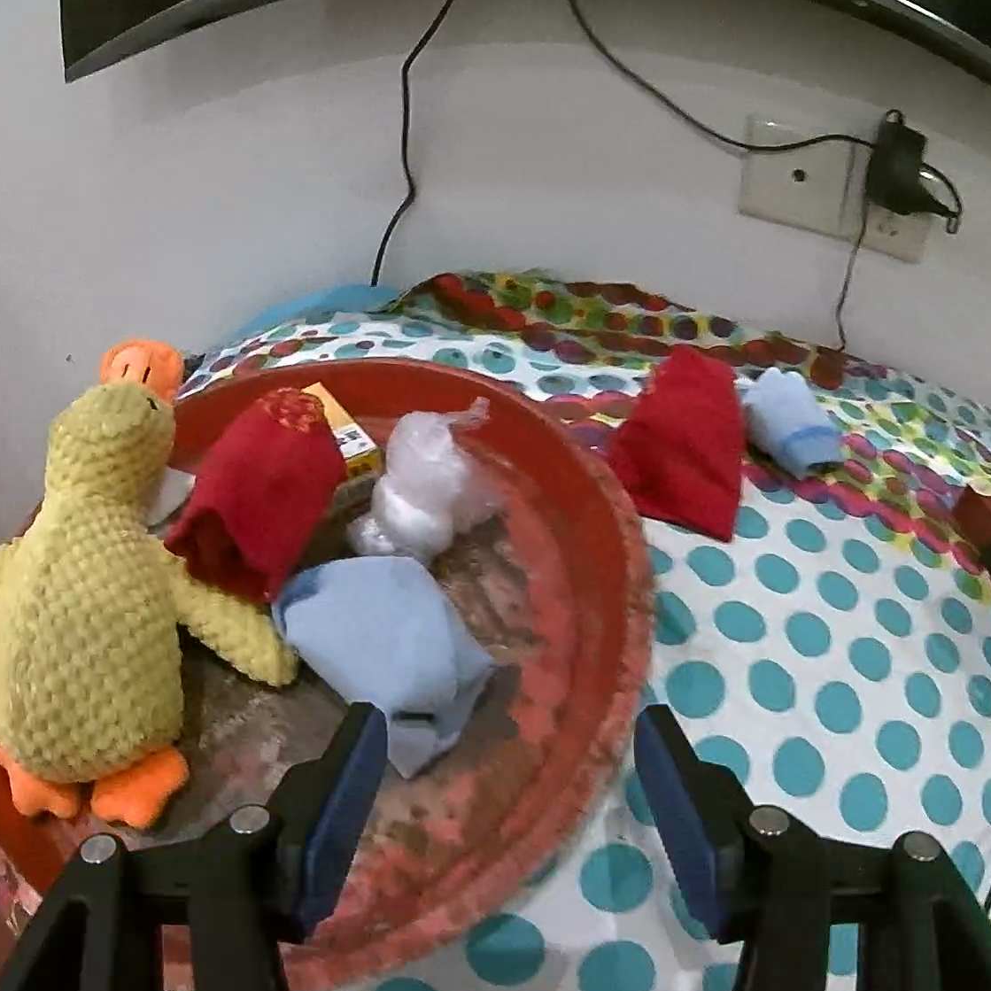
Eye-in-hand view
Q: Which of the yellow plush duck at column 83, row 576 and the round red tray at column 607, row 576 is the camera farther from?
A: round red tray
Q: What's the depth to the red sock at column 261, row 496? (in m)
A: 0.178
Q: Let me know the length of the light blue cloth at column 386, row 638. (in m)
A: 0.080
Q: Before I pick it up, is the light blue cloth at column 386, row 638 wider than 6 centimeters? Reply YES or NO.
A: NO
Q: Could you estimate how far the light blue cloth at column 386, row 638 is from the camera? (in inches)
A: 6.6
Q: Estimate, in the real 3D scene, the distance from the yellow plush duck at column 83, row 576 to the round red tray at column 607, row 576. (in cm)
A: 20.2
